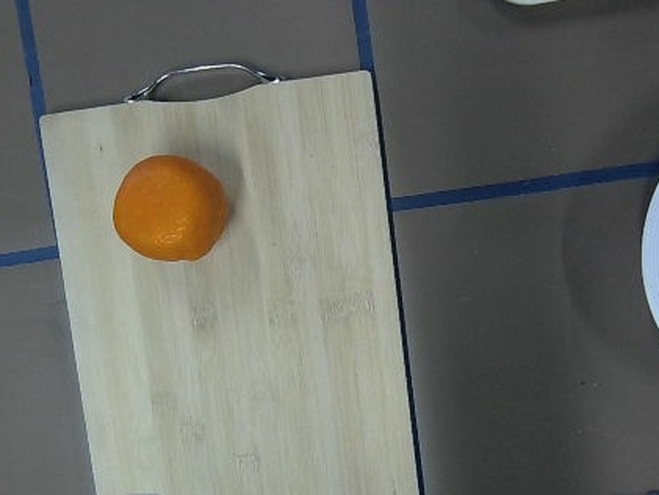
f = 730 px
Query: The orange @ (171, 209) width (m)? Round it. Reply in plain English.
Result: The breadth of the orange @ (171, 209) is about 0.07 metres.
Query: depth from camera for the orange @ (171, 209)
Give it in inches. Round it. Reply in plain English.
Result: Measured from the camera, the orange @ (171, 209) is 18 inches away.
